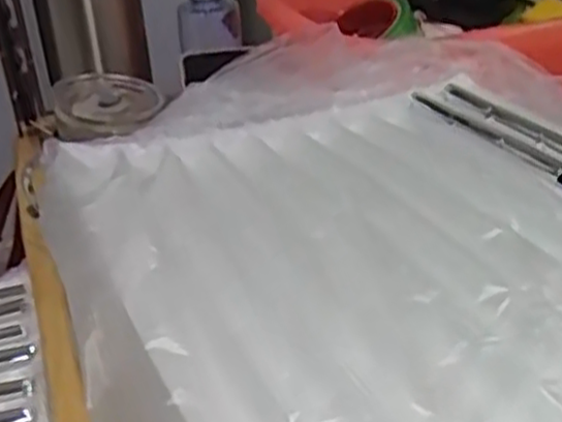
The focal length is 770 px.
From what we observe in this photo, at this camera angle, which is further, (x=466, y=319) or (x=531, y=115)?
(x=531, y=115)

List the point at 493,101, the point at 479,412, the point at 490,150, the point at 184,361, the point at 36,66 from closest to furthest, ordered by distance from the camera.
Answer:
1. the point at 479,412
2. the point at 184,361
3. the point at 490,150
4. the point at 493,101
5. the point at 36,66

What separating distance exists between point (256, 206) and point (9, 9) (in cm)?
43.2

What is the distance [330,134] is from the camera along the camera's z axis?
0.53 meters

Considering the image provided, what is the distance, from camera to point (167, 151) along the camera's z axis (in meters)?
0.48

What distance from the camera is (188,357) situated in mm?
316

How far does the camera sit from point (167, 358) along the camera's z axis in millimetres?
319

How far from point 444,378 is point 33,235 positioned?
0.43 m

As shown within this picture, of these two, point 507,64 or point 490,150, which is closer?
point 490,150

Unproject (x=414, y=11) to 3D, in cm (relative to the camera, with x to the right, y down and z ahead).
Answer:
(12.8, -19.0, 74.4)

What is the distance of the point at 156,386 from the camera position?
0.30 meters

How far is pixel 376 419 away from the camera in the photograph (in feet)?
0.90

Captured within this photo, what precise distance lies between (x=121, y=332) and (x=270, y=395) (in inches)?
2.97

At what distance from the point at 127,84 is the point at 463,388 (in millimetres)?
451

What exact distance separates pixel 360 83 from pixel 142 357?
0.31m

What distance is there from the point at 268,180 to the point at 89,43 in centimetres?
28.8

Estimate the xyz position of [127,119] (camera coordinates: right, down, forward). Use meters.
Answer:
(-0.117, -0.070, 0.587)

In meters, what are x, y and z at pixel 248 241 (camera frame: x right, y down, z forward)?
(-0.017, 0.016, 0.398)

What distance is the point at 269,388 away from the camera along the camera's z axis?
29.6 cm

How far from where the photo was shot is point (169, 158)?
0.47 metres

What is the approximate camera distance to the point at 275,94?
1.762 feet

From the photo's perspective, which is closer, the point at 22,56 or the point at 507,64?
the point at 507,64

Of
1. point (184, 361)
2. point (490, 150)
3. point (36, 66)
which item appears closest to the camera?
point (184, 361)
